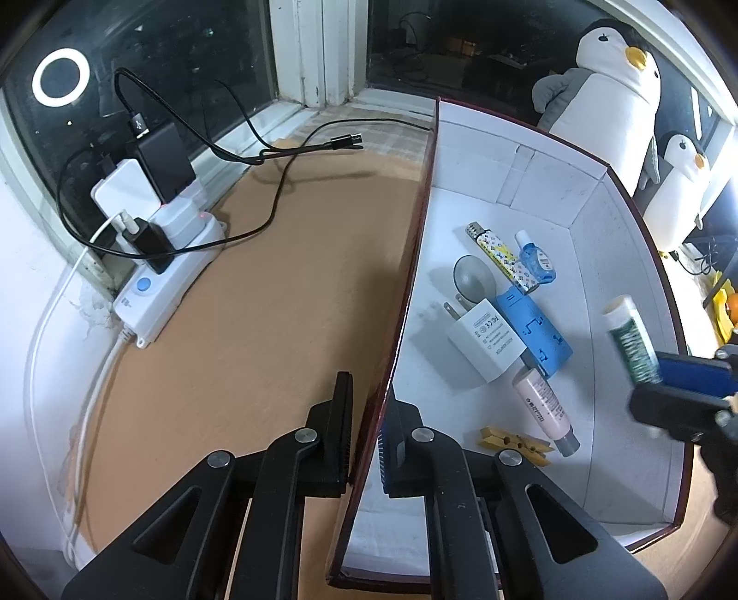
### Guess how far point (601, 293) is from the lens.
192 millimetres

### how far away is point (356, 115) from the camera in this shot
375 millimetres

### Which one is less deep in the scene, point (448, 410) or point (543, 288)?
point (448, 410)

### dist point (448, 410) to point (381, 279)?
111 millimetres

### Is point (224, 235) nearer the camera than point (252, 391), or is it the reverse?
point (252, 391)

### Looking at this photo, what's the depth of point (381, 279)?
223 millimetres

